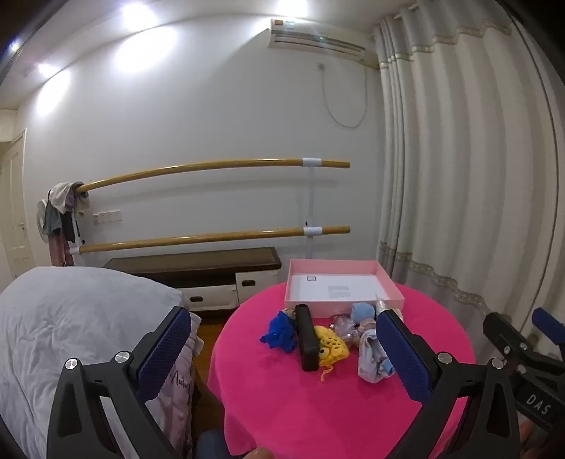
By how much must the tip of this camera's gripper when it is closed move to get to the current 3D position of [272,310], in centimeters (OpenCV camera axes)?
(-4.0, 15.2, 51.3)

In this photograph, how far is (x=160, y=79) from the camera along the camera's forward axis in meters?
1.323

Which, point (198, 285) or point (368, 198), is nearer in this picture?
point (198, 285)

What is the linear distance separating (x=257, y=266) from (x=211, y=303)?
49.4 cm

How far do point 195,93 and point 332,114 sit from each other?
1221mm

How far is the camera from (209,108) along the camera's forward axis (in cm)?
152.9

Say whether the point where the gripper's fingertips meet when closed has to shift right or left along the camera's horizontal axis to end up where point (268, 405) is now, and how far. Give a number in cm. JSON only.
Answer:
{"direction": "left", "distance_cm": 3.2}

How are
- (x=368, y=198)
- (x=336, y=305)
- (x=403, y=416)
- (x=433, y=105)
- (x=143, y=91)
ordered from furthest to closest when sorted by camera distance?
(x=368, y=198) > (x=143, y=91) > (x=433, y=105) > (x=336, y=305) > (x=403, y=416)

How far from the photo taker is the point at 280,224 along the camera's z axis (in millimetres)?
1972

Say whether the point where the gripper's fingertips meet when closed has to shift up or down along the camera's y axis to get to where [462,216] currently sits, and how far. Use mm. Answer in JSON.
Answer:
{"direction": "up", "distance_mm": 230}

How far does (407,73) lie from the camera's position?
1.209 metres

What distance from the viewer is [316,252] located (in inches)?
85.25

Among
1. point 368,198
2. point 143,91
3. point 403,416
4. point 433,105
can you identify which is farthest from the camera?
point 368,198

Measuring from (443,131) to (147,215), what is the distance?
237.7cm

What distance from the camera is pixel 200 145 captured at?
1615 mm

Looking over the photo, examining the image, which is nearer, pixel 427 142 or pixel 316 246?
pixel 427 142

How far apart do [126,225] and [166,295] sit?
141.1 cm

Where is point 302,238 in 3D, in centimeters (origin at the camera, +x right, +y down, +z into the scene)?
(14.7, -8.2, 206.6)

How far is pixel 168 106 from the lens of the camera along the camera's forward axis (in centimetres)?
143.4

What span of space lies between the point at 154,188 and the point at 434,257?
2.261 metres

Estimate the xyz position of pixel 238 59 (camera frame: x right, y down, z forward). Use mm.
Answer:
(-418, -1651, 1431)

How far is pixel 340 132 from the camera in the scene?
5.998ft

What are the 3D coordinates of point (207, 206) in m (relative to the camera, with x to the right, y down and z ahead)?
(-0.661, -0.342, 1.776)

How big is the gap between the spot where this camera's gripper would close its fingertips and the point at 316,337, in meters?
0.367

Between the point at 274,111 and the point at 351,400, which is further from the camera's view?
the point at 274,111

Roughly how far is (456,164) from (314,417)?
5.029 feet

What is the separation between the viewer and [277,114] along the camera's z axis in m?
1.670
